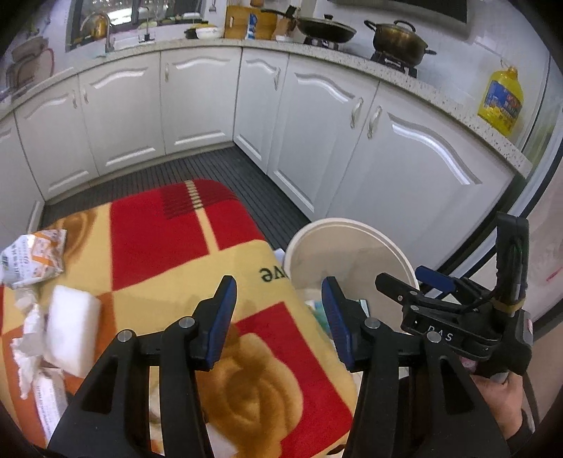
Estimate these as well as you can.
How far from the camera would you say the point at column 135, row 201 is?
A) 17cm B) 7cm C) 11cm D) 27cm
D)
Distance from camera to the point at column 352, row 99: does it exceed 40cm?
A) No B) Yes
B)
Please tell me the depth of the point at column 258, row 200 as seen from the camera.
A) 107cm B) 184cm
A)
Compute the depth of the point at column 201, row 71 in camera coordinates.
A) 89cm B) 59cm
A)
